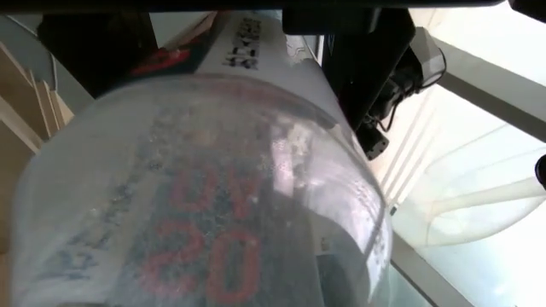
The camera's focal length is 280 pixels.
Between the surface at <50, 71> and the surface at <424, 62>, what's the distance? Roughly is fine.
1137 millimetres

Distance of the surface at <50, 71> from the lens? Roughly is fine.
939 millimetres

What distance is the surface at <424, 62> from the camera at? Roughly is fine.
587 millimetres

